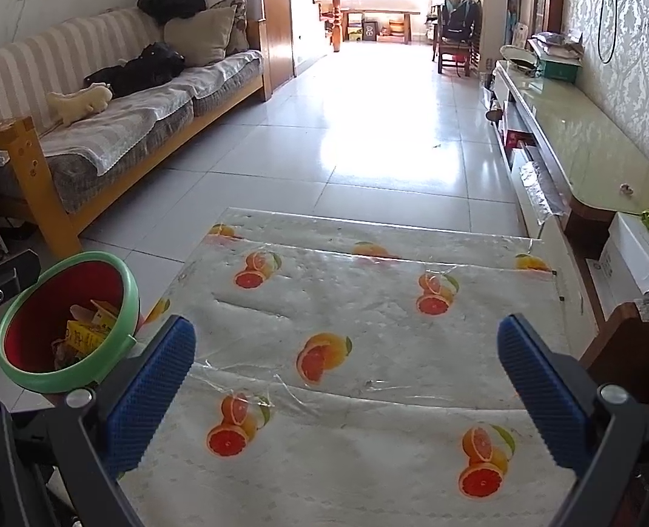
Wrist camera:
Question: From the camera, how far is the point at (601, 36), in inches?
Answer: The point at (601, 36) sits about 41.7 inches away.

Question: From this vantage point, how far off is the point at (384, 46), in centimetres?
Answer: It's 393.8 centimetres away.

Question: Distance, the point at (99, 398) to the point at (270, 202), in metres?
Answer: roughly 1.430 metres

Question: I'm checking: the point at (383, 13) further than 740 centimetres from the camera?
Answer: No.

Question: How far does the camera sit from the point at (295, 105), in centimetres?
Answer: Maybe 232.6 centimetres.

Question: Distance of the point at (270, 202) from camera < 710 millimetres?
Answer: No.

